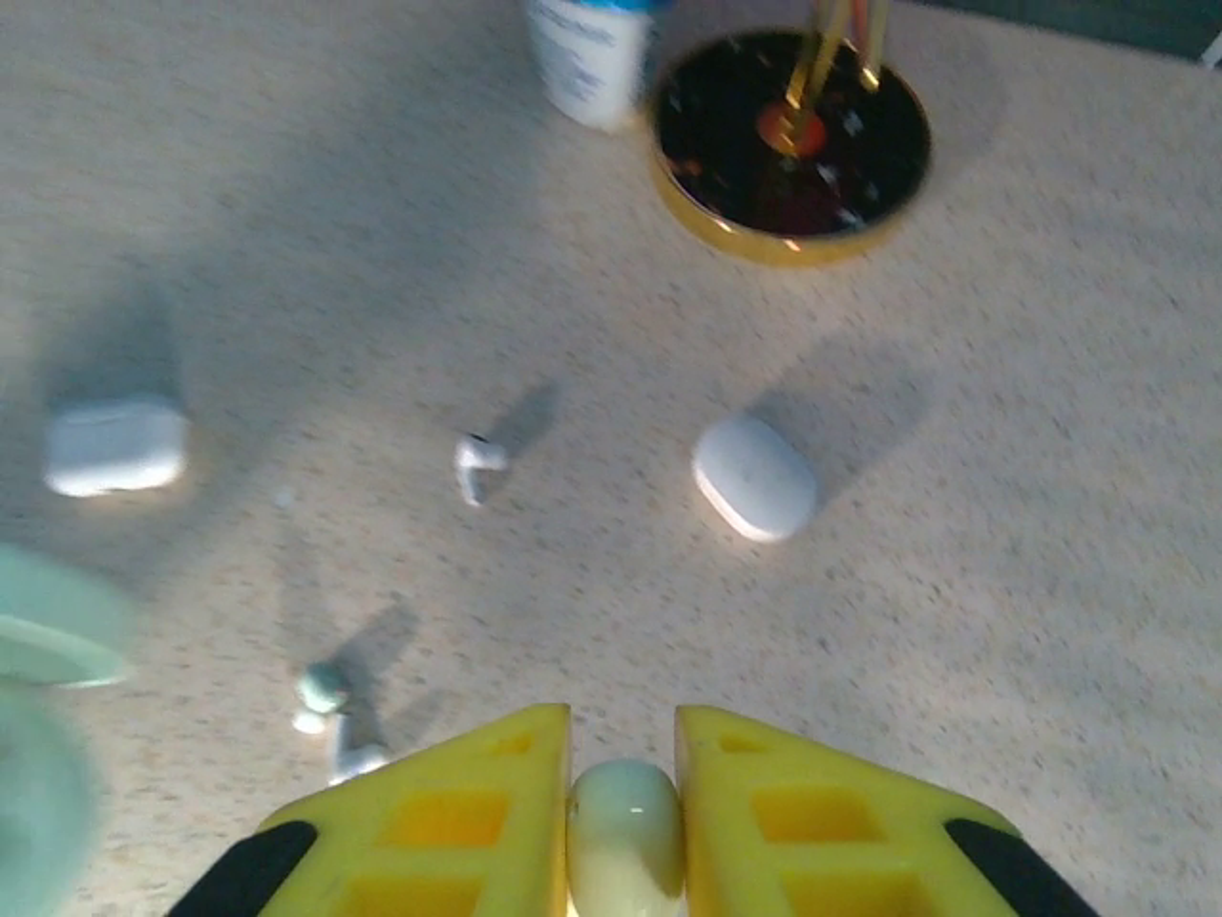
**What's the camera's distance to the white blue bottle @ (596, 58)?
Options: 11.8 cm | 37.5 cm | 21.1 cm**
37.5 cm

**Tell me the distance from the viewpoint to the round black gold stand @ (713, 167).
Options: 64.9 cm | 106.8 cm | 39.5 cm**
39.5 cm

